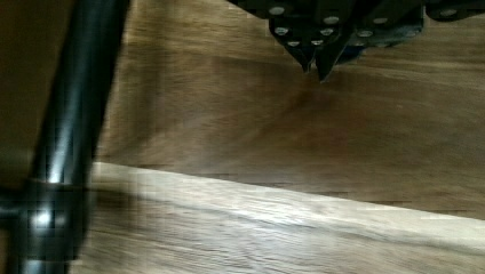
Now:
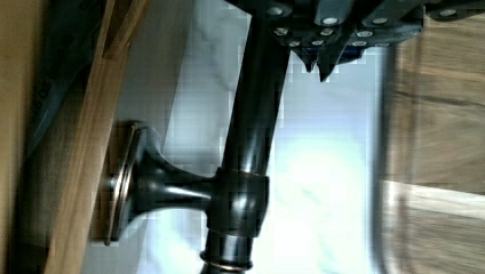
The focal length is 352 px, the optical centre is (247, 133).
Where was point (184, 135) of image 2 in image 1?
out of view
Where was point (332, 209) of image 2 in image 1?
out of view
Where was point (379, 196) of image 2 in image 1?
out of view
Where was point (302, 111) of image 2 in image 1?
out of view
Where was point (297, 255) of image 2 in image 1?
out of view
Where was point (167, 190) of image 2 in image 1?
out of view
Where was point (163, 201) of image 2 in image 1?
out of view
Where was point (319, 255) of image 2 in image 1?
out of view
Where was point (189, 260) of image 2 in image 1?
out of view
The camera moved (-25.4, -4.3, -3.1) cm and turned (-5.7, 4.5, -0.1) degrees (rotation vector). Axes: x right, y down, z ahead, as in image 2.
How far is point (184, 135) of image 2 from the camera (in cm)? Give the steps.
Same point in image 1: out of view, so can't triangulate
Depth ~ 23.4 cm
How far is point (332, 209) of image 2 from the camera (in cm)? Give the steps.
Same point in image 1: out of view, so can't triangulate
Depth ~ 23.4 cm
